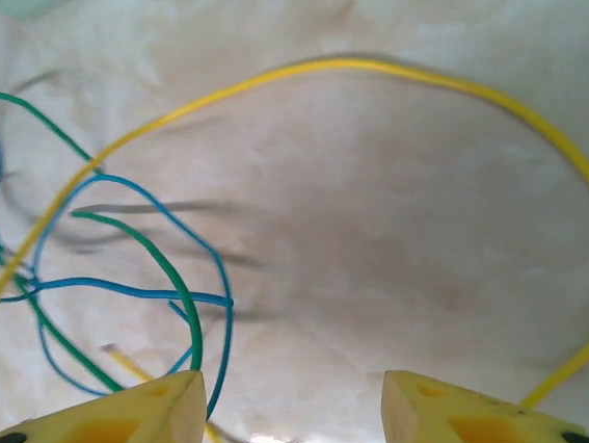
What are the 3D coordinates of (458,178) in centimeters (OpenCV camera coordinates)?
(4.6, -1.2, 11.5)

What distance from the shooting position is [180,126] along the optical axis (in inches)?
6.49

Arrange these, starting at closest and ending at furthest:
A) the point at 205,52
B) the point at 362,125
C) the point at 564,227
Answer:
the point at 564,227
the point at 362,125
the point at 205,52

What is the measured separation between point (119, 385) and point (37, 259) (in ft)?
0.271

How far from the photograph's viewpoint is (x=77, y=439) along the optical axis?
6.6 cm

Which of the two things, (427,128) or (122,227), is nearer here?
(427,128)

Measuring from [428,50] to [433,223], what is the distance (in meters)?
0.050

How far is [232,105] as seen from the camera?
15.3 centimetres

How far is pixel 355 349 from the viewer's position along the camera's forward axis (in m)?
0.126

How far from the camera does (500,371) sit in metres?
0.107

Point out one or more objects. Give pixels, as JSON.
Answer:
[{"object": "blue cable", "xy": [140, 291]}, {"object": "yellow cable", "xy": [375, 68]}, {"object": "green cable", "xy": [183, 295]}]

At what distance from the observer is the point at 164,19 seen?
0.563 ft

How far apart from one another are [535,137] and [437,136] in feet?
0.081

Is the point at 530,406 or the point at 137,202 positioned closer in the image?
the point at 530,406

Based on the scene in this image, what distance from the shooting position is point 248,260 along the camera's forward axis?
0.146 metres

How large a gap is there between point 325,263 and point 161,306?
0.075m

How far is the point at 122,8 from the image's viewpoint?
18.4 centimetres

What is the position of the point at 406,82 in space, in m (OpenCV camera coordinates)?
(0.033, -0.041, 0.123)
